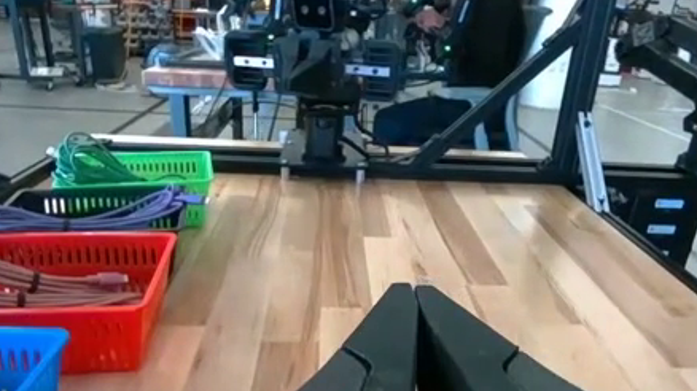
Of pixel x=428, y=216 and pixel x=32, y=285, is the latter farther from the camera?
No.
Of pixel x=626, y=189 and pixel x=116, y=193, is the latter farther from the camera?
No.
Of pixel x=476, y=379 and pixel x=201, y=318, is the latter farther from the camera?
Yes.
distance camera pixel x=538, y=345
I need it in metres.
Approximately 0.388 m.
Find the distance between pixel x=201, y=318 and pixel x=626, y=189. I need it in metres.
Approximately 0.732 m.
